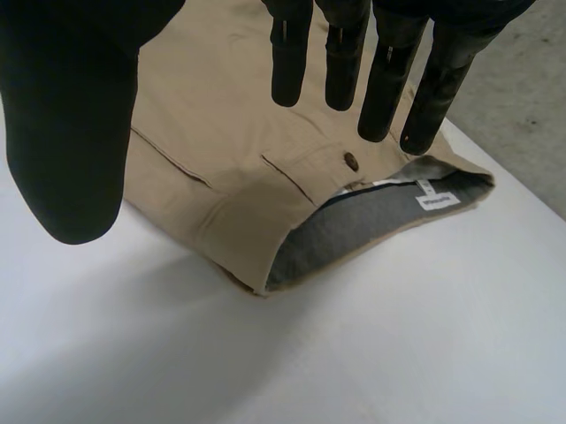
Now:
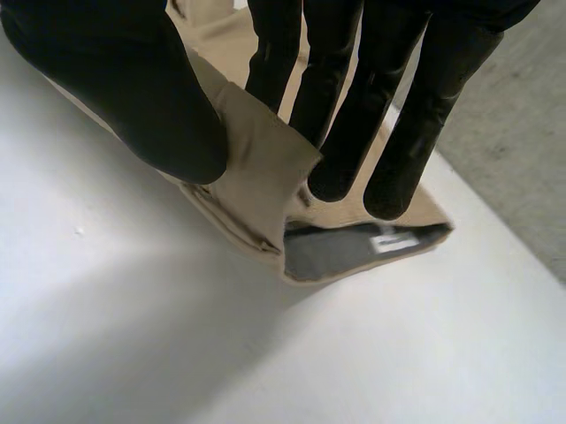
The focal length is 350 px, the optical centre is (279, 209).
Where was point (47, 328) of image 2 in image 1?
[78, 346]
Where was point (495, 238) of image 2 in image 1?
[535, 216]
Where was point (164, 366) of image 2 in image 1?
[210, 380]
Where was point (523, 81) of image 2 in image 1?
[552, 46]
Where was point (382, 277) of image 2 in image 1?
[427, 265]
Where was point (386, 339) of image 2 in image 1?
[442, 332]
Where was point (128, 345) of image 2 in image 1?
[168, 360]
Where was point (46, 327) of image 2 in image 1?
[77, 345]
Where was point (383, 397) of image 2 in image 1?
[448, 397]
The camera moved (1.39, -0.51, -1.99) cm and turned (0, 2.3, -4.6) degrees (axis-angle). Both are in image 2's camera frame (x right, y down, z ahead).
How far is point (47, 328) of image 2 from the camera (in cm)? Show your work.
Match in image 1: (78, 346)
Lens distortion: small
With the camera's turn undone = (78, 346) rotated by (0, -2.3, 4.6) degrees = (48, 332)
Shift in y = 332 - 328 = 4 px, too small to triangulate
Depth by eye: about 15.5 cm
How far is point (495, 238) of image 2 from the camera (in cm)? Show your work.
Match in image 1: (535, 216)
Lens distortion: small
With the camera's turn undone = (535, 216) rotated by (0, -2.3, 4.6) degrees = (513, 235)
Shift in x = 513 - 495 = 18 px
Pixels from centre = 513 - 279 = 234 px
Depth = (focal length * move right - pixels from centre * move ahead) / shift = (350 * 1.39 - 234 * (-1.99)) / 18 = (486.5 - (-465.66)) / 18 = 952.16 / 18 = 52.9 cm
